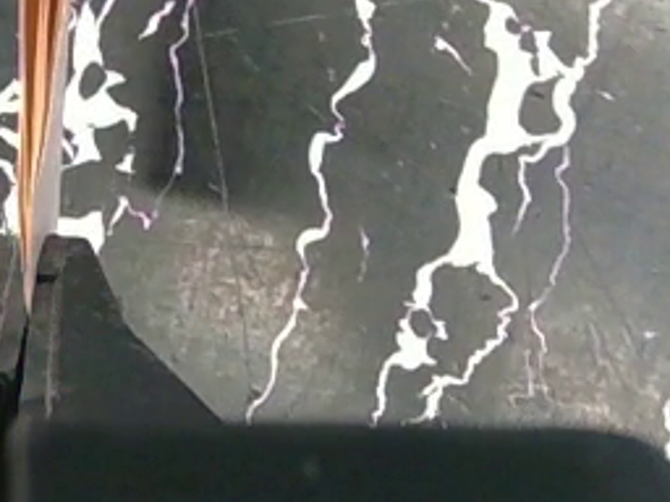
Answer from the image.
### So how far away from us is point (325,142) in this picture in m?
0.278 meters

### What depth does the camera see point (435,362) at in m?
0.291 meters

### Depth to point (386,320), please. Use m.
0.289 meters

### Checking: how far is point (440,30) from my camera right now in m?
0.271 meters

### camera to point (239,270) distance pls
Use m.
0.288 meters

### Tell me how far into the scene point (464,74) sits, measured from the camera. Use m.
0.273 meters

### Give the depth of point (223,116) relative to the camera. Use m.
0.278 meters

